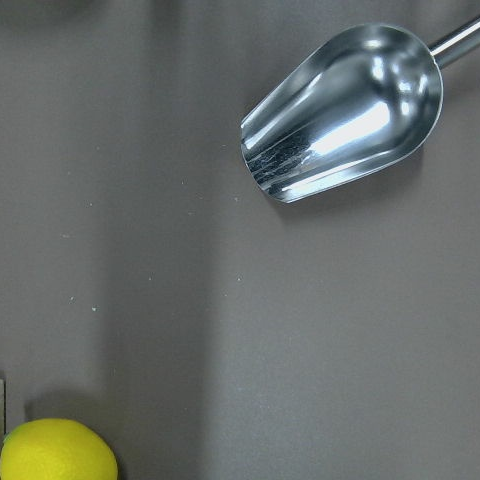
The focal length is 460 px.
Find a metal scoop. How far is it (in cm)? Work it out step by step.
Location: (358, 107)
Edge pixels: (356, 26), (432, 128)
Size in the image = √((432 - 356)² + (128 - 26)²) = 127 px
Actual size ≈ 8.9 cm
Distance from the camera = focal length × actual size / size in the image = 460 × 8.9 / 127 = 32.2 cm
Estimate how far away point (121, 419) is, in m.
0.375
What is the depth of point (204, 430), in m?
0.374
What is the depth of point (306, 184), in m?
0.345
